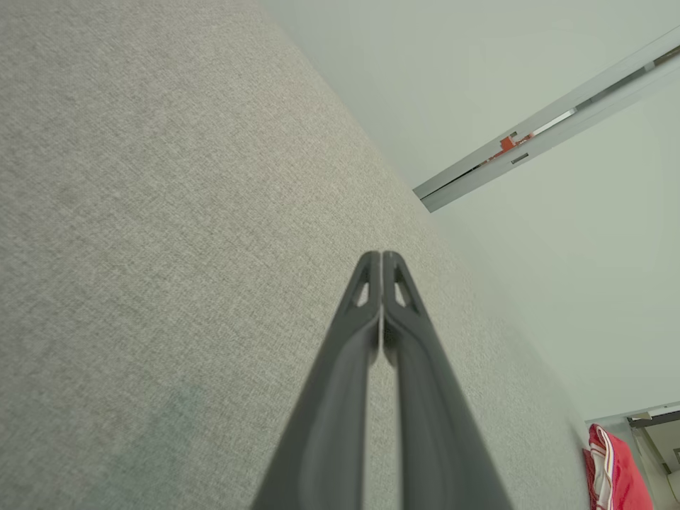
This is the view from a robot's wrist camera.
Where along the depth axis is the garment seen at (615, 479), counting from the camera (centimeters)? approx. 45.2 cm
Judging from the image, how far is the point at (195, 203) from the garment seen at (615, 479) (centimeters)? approx. 64.4 cm
Depth estimate for the point at (49, 270), please. Use centimeters. approx. 13.9 cm
How far away from the viewer does the point at (195, 203) sit (centimeters)? approx. 19.3 cm
